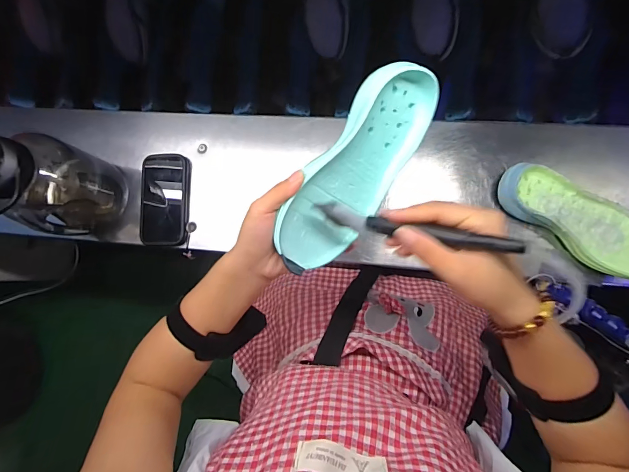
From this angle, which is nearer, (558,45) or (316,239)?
(316,239)

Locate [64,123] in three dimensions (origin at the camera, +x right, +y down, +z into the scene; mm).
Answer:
(-460, -206, 683)

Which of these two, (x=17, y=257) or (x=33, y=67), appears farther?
(x=17, y=257)

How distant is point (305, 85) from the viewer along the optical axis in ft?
2.296

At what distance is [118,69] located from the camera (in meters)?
0.731

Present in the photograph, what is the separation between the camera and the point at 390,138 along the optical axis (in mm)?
375

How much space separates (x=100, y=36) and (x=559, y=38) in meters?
0.814

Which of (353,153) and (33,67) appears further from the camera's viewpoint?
(33,67)

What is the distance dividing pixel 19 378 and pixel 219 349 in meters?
1.880

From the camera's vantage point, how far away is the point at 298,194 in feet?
1.148

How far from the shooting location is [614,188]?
1.799 ft

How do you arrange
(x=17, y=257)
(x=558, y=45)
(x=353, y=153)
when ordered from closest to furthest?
(x=353, y=153), (x=558, y=45), (x=17, y=257)

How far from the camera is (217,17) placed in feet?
2.363

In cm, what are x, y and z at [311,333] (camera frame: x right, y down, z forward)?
(-0.5, 13.1, 49.7)

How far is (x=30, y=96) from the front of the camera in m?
0.784

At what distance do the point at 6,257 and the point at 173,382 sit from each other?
95.6cm

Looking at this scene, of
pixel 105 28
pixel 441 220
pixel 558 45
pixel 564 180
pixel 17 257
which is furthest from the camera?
pixel 17 257

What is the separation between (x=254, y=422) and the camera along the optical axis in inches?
12.68

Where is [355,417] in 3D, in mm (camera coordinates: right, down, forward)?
(33, 146, 300)

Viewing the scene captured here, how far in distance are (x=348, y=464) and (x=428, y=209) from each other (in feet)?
0.633

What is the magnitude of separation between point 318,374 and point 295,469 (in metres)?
0.127

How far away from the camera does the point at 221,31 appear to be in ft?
2.376

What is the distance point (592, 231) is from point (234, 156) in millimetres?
560
